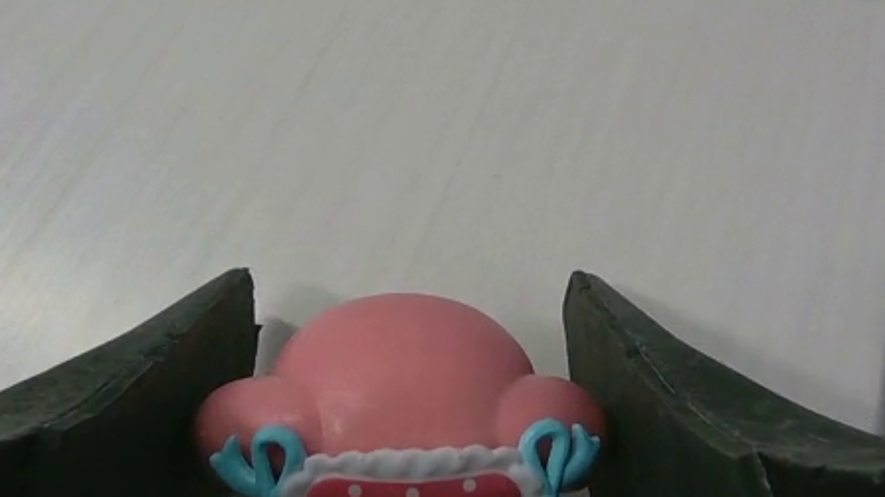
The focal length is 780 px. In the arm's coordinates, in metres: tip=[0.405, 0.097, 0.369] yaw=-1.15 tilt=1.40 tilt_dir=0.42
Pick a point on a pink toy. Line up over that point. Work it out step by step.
Pink toy: pixel (414, 440)
Where the gripper would land: (411, 312)
Offset right in the picture ≈ 0.004 m
Offset up in the picture ≈ -0.038 m
Picture right, in the arm's axes = (cos(yaw), sin(yaw)) = (cos(-1.15), sin(-1.15)) = (0.408, -0.913)
Picture up, in the arm's axes = (-sin(yaw), cos(yaw)) = (0.913, 0.408)
Move = offset right * picture right + offset up * picture up = 0.004 * (0.408, -0.913) + (-0.038) * (0.913, 0.408) = (-0.033, -0.019) m
Goal = tip + move = (0.405, 0.097) + (-0.033, -0.019) = (0.372, 0.078) m
Length of the move = sqrt((-0.033)^2 + (-0.019)^2) = 0.038 m
Lined up already (within 0.02 m)? 0.038 >= 0.02, so no
